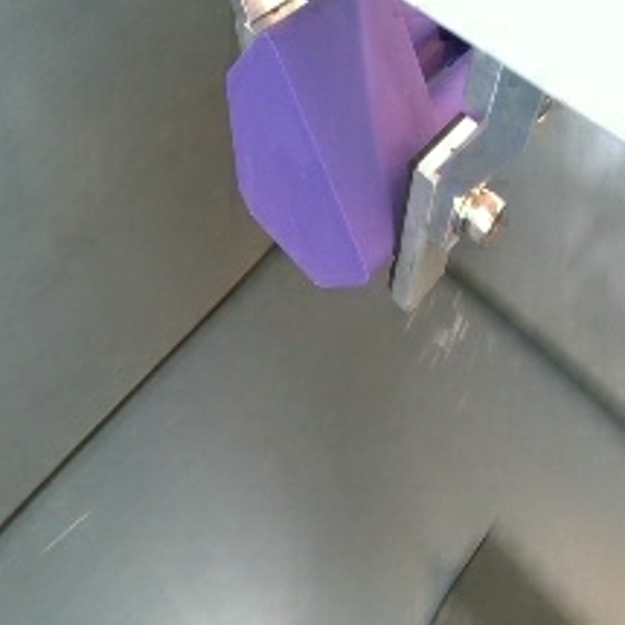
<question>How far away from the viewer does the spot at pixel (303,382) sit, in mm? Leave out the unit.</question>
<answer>314</answer>
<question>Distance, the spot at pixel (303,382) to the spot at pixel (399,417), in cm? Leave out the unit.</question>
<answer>6.7</answer>
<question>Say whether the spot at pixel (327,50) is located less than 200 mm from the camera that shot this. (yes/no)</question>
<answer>yes</answer>
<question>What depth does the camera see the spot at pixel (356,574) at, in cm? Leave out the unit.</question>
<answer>26.5</answer>
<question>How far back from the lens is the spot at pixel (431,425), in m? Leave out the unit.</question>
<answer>0.302</answer>
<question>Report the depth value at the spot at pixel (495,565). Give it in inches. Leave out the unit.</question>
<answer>9.4</answer>
